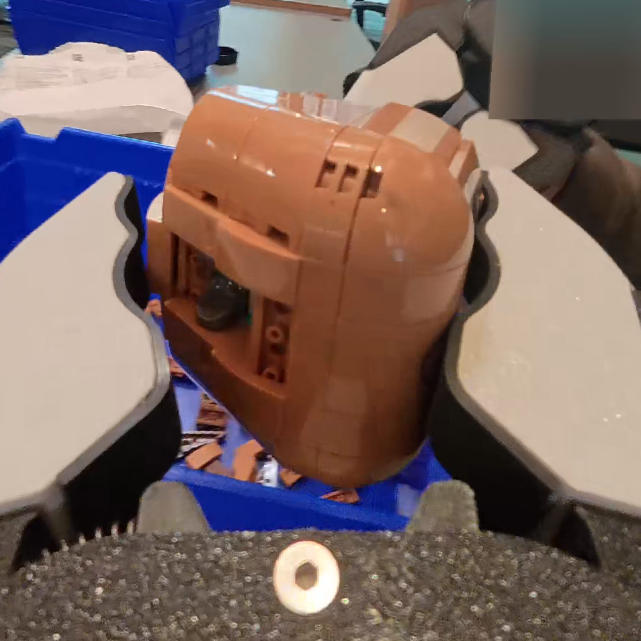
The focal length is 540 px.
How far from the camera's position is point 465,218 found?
80mm

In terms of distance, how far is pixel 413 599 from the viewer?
55 mm

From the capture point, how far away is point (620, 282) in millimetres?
91

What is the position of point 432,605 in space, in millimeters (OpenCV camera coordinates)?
(10, 24, 54)

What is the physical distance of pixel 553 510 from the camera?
0.222 ft

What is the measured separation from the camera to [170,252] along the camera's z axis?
103 millimetres

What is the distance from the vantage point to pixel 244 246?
0.09 m

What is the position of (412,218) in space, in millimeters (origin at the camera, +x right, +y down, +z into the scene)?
(13, -15, 75)

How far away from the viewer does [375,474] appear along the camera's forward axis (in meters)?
0.10

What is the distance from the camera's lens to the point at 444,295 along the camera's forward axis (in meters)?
0.08

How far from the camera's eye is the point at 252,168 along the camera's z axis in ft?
0.28
